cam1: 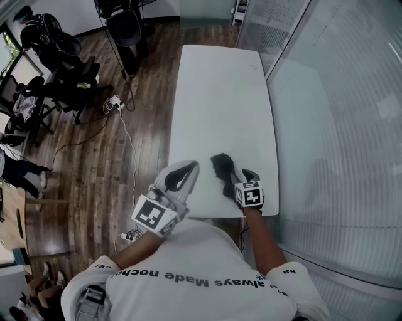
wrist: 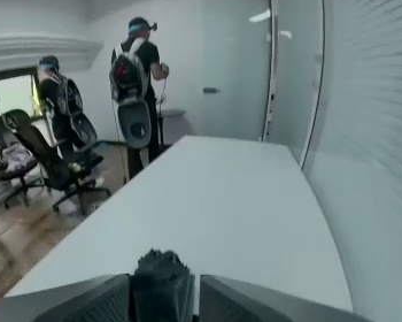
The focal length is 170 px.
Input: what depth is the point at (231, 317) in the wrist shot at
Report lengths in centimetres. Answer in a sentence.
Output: The depth is 5.8cm.
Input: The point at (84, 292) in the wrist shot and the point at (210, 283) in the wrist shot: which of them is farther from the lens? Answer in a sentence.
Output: The point at (210, 283) in the wrist shot is more distant.
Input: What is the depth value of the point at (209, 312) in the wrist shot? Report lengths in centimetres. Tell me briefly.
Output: About 7.4cm from the camera.
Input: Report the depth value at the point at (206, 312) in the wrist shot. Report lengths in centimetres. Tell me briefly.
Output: 7.7cm, roughly.
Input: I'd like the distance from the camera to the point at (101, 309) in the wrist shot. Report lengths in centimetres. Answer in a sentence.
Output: It's 5.3cm away.
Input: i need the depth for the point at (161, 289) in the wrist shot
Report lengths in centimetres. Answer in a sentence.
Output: I'd estimate 8.5cm.
